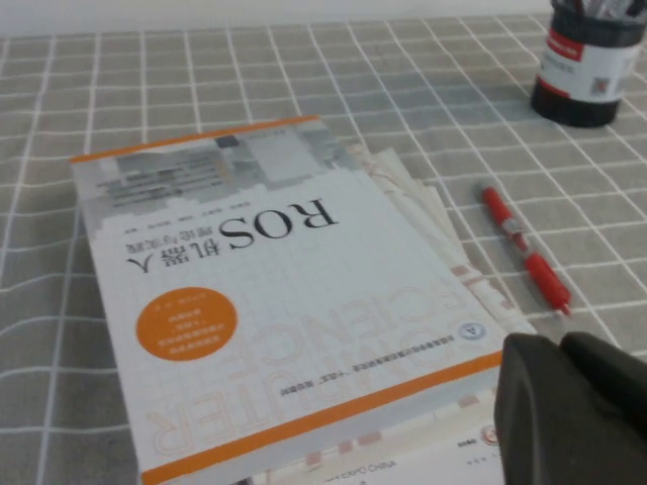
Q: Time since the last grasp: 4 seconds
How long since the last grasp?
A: The last grasp was 4 seconds ago.
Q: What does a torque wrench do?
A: It tightens a bolt or nut to a chosen torque.
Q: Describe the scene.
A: A mostly white book with orange edges and "ROS" on its cover lies on top of other printed material, on a grey surface with a grid of pale lines. A red pen-like object lies to its right, and a dark round container with a red and white label stands at the top right. A dark shape, probably part of the gripper, shows at the lower right.
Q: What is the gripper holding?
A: The gripper doesn't appear to be holding anything.
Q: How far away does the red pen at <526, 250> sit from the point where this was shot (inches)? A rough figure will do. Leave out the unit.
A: 17
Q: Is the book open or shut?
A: Shut, lying flat
